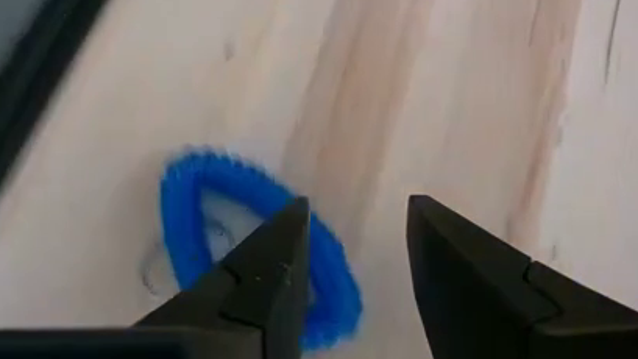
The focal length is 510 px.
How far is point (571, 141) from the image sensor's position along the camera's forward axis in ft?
0.480

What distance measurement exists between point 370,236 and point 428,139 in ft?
0.108

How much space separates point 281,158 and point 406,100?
4.1 centimetres

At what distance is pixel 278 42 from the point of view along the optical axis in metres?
0.157

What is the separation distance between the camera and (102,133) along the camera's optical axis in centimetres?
15.0

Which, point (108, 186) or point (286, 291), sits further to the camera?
point (108, 186)

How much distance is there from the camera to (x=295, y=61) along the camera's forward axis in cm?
15.5

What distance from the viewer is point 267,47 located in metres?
0.156

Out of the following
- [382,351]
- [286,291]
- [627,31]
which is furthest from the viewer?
[627,31]

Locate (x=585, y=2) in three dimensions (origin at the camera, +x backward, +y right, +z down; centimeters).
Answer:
(-15.8, 8.6, -5.7)

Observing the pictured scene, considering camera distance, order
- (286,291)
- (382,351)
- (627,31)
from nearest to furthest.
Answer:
1. (286,291)
2. (382,351)
3. (627,31)

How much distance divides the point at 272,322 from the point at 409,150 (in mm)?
93

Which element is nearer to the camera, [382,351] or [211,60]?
[382,351]

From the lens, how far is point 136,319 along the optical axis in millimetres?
136

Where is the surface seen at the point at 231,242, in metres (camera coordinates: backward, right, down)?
(-0.138, -0.023, 0.017)

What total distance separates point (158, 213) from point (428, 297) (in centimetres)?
8.2

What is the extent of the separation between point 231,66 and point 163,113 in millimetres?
25

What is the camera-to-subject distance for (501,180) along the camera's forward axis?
144 millimetres

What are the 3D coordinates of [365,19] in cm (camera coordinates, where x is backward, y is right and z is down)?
(-15.8, 1.5, -5.1)

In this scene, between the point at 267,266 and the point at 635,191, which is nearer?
the point at 267,266

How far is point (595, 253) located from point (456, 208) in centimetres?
3.8

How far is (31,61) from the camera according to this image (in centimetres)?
15.6

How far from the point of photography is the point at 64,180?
5.77 inches
